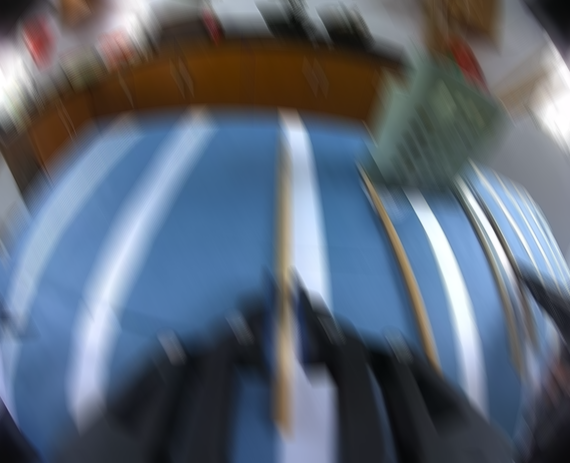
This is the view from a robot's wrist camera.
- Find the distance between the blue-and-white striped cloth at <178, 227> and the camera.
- Maybe 15 centimeters.
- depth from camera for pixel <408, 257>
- Estimated at 15 centimeters.
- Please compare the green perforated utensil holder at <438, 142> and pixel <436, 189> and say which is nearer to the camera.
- The green perforated utensil holder at <438, 142> is nearer.
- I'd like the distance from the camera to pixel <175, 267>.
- 13 centimeters from the camera.
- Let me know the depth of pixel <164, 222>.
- 15 centimeters.
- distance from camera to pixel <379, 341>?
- The depth is 11 centimeters.
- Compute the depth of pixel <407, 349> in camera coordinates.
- Looks like 6 centimeters.
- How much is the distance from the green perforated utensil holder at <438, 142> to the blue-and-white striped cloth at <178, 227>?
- 23 centimeters or so.
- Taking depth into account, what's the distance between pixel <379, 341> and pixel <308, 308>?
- 6 centimeters
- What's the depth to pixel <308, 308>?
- 9 centimeters or so.
